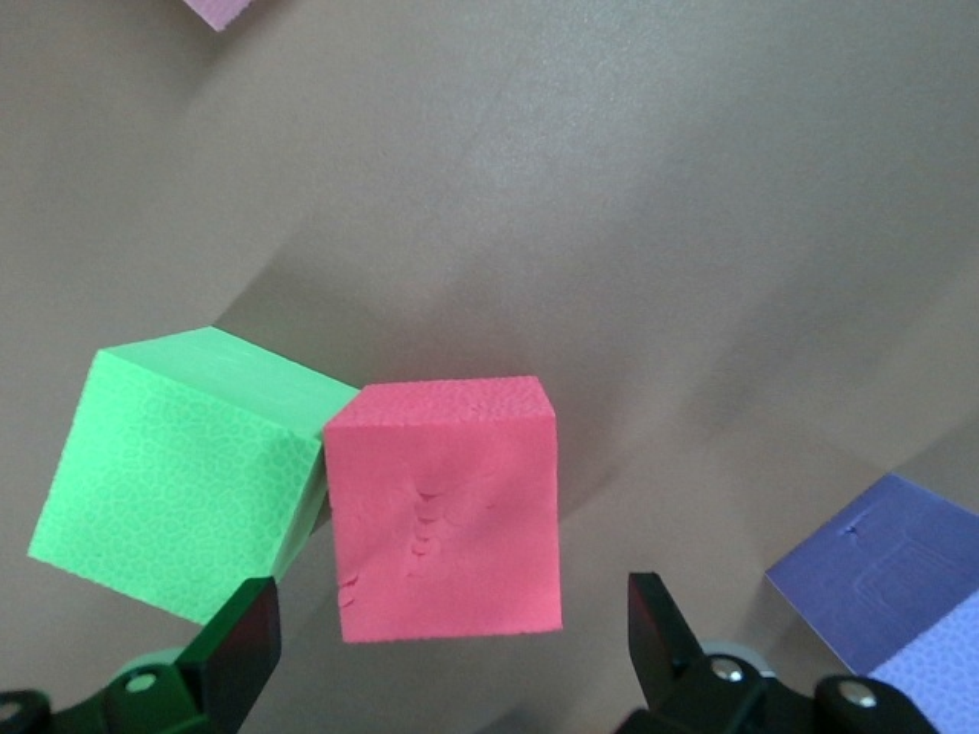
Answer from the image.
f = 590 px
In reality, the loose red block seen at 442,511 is 59 mm wide.
